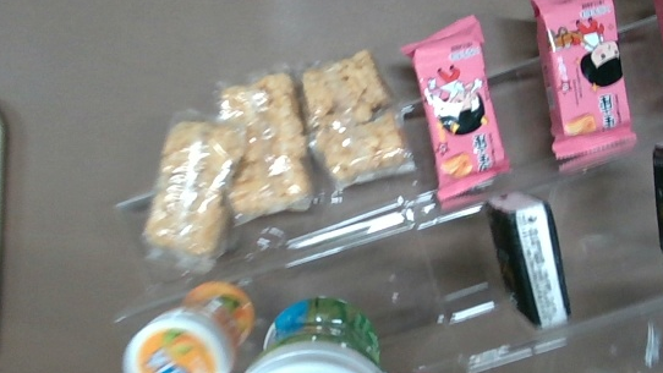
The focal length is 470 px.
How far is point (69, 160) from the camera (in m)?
0.415
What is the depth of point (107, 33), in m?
0.399
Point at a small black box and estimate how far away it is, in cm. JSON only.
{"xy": [529, 257], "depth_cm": 27.4}
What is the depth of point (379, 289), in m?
0.423
